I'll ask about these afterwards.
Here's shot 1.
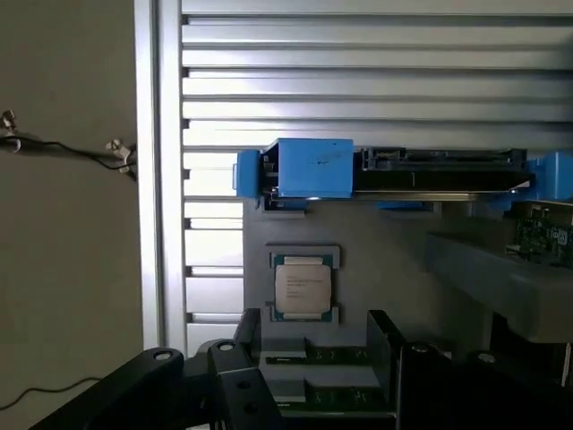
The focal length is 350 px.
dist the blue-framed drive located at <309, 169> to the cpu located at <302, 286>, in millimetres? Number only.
156
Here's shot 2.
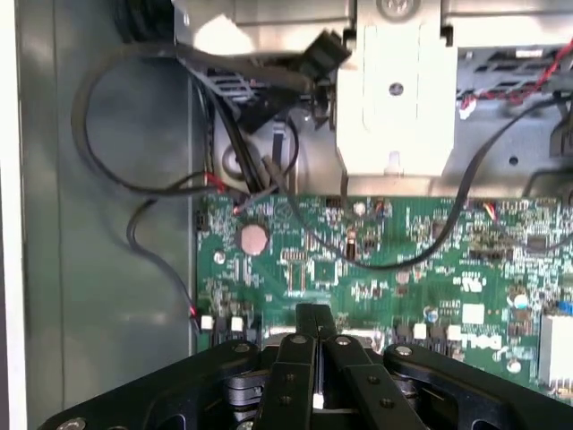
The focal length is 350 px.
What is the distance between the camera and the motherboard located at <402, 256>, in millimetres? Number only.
233
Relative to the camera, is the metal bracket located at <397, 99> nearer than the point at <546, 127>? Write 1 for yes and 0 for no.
1
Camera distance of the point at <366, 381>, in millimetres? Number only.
84
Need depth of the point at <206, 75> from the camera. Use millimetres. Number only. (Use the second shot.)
191
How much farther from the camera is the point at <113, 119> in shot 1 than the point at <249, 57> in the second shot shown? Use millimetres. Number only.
914
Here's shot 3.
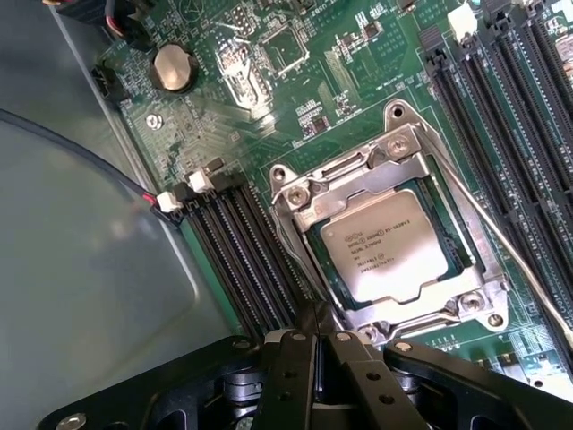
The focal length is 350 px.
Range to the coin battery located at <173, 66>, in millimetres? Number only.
163
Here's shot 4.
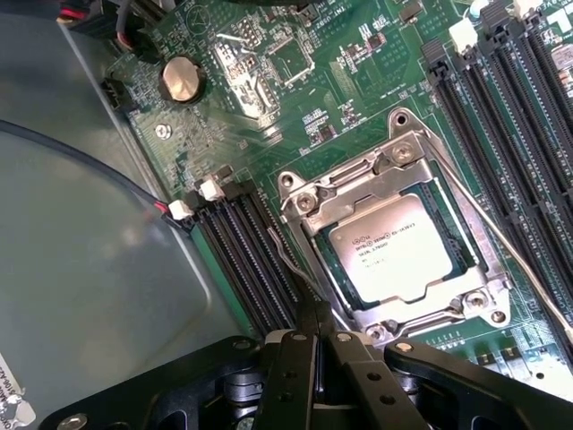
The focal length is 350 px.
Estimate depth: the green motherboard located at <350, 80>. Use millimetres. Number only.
150
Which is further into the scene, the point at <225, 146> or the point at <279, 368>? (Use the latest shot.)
point at <225, 146>
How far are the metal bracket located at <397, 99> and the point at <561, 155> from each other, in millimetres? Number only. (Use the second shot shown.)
157
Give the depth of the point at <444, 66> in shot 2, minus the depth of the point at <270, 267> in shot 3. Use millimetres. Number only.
-27
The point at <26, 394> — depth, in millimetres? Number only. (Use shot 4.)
100
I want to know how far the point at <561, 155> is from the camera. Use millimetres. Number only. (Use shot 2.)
229
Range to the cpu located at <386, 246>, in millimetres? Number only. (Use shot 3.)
147
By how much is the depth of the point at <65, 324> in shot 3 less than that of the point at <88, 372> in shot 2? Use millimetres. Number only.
22
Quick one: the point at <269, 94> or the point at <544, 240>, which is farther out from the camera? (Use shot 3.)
point at <269, 94>
